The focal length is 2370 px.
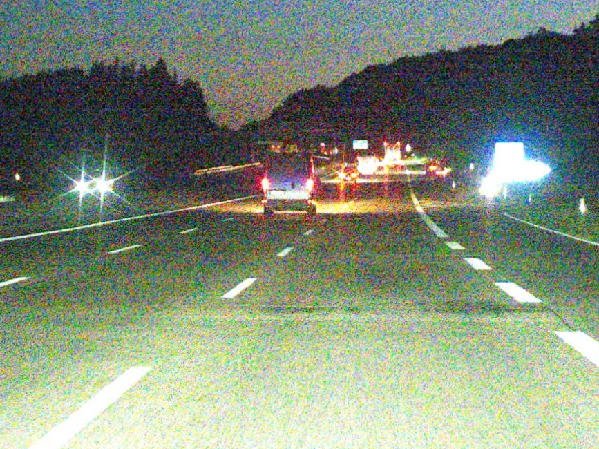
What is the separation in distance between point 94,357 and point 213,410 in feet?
15.8

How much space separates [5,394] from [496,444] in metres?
4.54

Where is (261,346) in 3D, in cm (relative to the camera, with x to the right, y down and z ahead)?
(-36, 113, 2216)

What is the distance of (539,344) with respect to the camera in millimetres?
22603

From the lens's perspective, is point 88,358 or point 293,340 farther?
point 293,340

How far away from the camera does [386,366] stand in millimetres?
19860

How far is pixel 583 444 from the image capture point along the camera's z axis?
46.2 ft

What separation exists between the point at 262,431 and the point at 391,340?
27.3ft

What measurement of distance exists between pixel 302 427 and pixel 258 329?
966 cm

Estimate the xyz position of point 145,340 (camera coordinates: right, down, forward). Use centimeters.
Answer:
(-149, 112, 2306)

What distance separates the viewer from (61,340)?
22874 millimetres

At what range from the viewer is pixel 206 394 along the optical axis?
1735 cm

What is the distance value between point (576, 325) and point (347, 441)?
11.7 metres

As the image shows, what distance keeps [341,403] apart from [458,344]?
231 inches

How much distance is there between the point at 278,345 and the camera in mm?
22280

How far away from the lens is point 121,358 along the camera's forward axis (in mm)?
20811

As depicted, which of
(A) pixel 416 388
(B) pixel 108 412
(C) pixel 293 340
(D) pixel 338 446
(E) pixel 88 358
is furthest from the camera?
(C) pixel 293 340

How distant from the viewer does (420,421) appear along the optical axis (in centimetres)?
1542

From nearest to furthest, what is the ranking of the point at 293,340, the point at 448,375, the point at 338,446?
1. the point at 338,446
2. the point at 448,375
3. the point at 293,340

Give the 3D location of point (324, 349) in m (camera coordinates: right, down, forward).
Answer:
(0.23, 1.14, 21.92)

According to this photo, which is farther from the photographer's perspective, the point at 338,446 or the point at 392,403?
the point at 392,403

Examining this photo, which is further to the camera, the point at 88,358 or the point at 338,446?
the point at 88,358

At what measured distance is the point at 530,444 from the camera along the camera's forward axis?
14.1m
